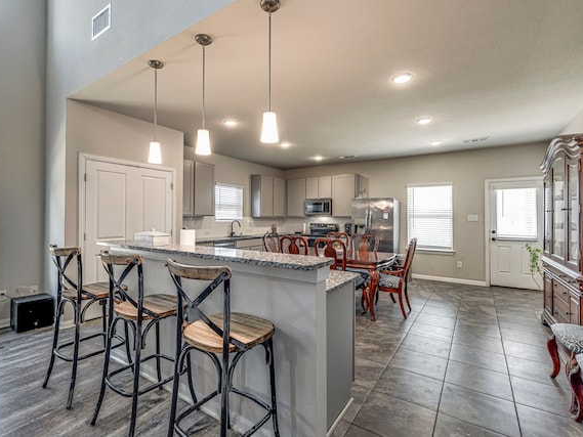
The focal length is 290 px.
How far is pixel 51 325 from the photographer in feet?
10.7

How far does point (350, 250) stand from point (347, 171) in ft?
9.50

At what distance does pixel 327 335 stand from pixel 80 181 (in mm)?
3266

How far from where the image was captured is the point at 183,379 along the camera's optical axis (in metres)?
2.06

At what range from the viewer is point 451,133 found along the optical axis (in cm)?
456

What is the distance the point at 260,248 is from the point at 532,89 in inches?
193

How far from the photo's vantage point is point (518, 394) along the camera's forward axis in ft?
7.13

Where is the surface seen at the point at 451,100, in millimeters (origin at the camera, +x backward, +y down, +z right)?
(-3278, -1296, 1754)

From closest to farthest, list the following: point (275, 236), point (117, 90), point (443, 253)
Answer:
point (117, 90) → point (275, 236) → point (443, 253)

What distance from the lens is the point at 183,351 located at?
58.9 inches

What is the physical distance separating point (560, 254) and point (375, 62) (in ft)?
8.71

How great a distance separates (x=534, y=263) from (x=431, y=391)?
13.0 ft

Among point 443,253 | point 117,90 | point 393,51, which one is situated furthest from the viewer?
point 443,253

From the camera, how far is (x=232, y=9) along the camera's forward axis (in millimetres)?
1800

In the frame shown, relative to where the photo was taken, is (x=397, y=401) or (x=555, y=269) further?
(x=555, y=269)

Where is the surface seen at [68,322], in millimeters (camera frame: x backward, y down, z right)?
(-3244, 1202, -2569)

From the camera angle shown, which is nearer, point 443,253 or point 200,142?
point 200,142

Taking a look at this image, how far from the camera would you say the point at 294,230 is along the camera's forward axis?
24.9ft

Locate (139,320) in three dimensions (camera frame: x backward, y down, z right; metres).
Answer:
(-1.68, 0.60, -0.90)

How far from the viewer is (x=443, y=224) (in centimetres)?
599

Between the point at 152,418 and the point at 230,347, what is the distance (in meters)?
1.02

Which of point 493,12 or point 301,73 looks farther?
point 301,73

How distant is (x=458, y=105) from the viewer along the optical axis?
3.43 metres
